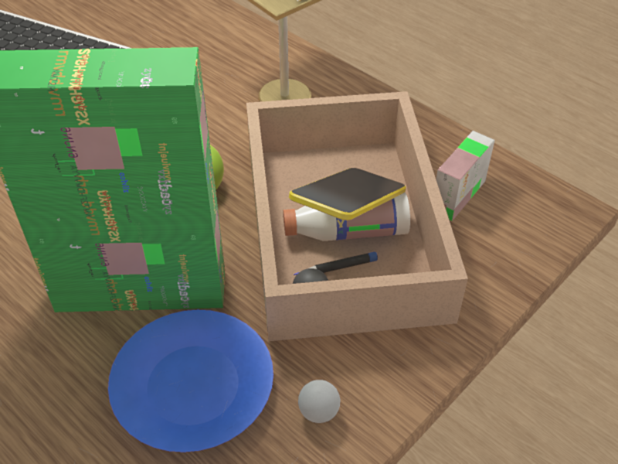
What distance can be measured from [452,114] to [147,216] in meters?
1.898

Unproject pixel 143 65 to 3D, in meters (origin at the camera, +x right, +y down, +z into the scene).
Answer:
(-0.136, -0.136, 0.643)

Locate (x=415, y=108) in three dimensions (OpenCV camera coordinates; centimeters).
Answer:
(14.6, -16.8, 107.2)

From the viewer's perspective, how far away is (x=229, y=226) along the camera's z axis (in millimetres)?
924

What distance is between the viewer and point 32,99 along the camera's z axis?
630 millimetres

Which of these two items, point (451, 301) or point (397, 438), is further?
point (451, 301)

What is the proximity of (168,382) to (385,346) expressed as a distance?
0.728ft

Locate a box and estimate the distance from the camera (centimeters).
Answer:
(464, 172), 88.7 centimeters

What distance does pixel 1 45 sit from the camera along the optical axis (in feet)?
3.741

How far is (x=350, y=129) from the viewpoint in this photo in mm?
994

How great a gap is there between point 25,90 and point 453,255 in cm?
43.1

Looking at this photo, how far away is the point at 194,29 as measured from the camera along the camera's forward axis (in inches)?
47.17

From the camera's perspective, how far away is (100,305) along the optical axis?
2.731 feet

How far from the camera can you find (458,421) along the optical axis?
5.807 feet

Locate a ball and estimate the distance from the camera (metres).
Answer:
(319, 401), 0.725 metres

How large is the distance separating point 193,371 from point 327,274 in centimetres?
18.6

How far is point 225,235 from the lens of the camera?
0.914m

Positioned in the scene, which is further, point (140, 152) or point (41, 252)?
point (41, 252)

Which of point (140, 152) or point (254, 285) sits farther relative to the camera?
point (254, 285)
